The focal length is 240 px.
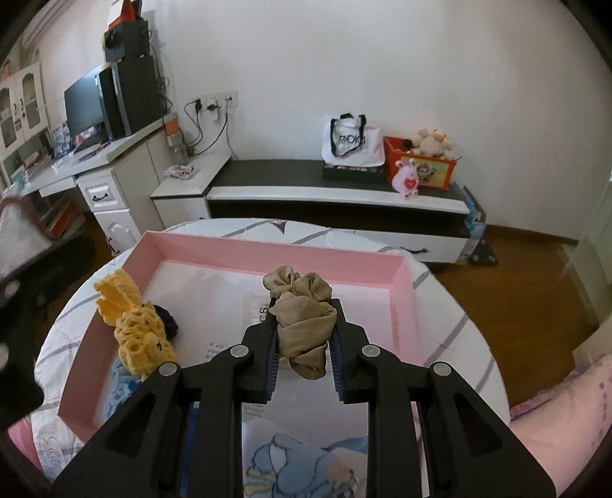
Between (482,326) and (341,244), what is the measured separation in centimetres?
114.8

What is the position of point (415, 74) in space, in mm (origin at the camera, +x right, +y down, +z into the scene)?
(536, -818, 811)

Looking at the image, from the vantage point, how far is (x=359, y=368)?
0.235ft

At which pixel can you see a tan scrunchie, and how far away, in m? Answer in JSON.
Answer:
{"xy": [302, 310], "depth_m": 0.097}

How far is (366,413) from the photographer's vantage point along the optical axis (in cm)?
14.6

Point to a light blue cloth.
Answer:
[119,387]

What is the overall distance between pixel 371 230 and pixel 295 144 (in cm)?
59.3

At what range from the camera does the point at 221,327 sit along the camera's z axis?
203 mm

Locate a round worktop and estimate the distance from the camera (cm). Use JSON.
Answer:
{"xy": [451, 317], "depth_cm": 20.3}

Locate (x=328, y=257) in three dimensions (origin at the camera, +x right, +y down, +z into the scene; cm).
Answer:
(2.3, 1.0, 22.0)

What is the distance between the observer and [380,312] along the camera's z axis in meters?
0.21

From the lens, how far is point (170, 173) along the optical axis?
101.6 cm

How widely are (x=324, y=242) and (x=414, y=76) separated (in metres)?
1.09

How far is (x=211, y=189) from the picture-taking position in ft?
3.24

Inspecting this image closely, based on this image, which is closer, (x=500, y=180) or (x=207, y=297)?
(x=207, y=297)

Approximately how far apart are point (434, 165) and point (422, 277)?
931mm

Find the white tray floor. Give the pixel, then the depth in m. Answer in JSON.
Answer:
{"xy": [214, 290], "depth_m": 0.232}

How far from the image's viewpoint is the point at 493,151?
98.9cm

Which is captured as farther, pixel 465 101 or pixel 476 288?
pixel 476 288

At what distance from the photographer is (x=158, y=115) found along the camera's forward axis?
919mm

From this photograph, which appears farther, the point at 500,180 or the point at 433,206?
the point at 500,180

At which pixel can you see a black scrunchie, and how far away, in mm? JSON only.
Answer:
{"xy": [168, 322], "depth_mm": 185}

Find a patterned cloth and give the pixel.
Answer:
[295,459]
